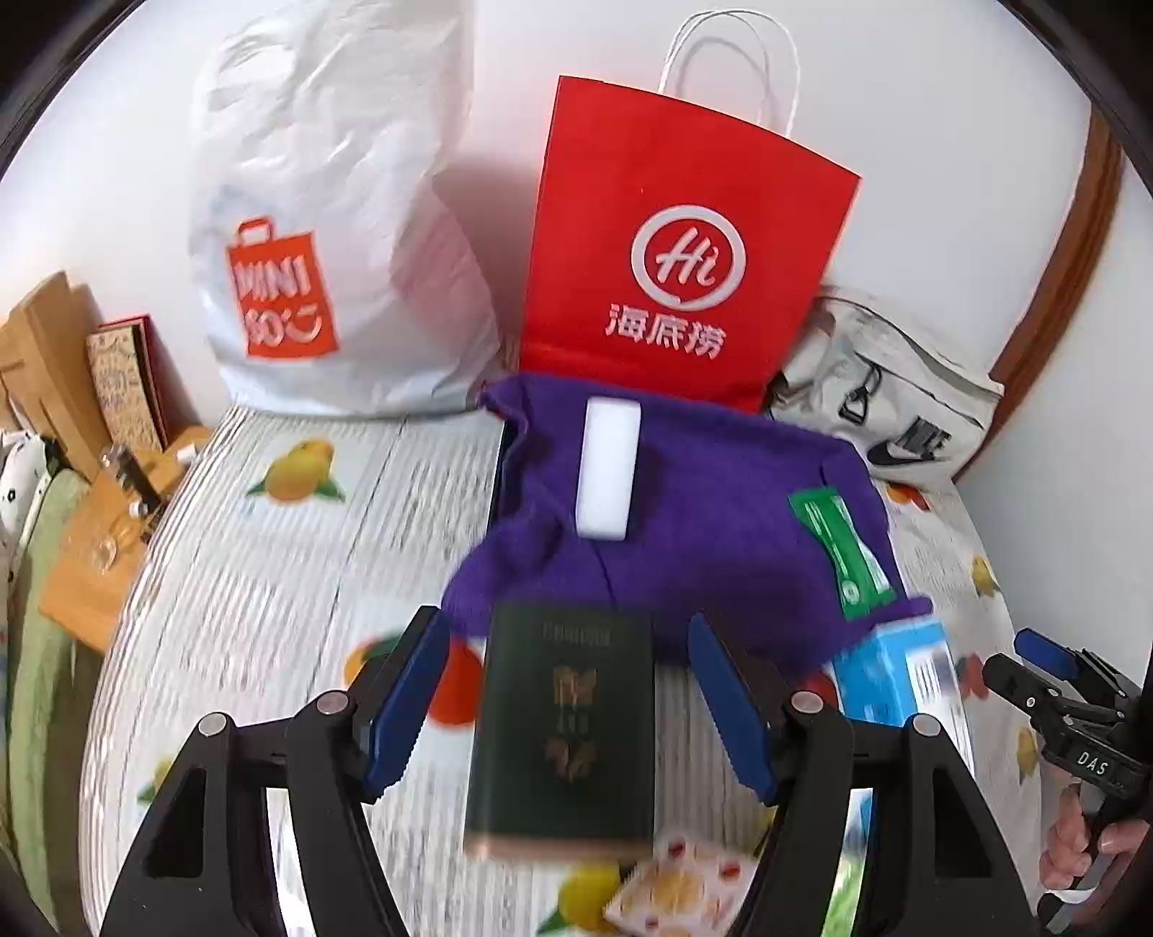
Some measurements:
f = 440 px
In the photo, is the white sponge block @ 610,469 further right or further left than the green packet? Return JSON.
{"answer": "left"}
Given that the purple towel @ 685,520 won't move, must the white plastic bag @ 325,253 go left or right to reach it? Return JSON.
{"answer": "right"}
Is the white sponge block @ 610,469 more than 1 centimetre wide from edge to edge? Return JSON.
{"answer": true}
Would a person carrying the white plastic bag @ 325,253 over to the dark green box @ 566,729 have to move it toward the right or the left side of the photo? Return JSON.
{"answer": "right"}
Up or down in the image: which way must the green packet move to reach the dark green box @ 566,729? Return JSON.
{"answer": "down"}
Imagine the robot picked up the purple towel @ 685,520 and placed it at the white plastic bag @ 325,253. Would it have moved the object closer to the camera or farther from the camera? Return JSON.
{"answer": "closer"}
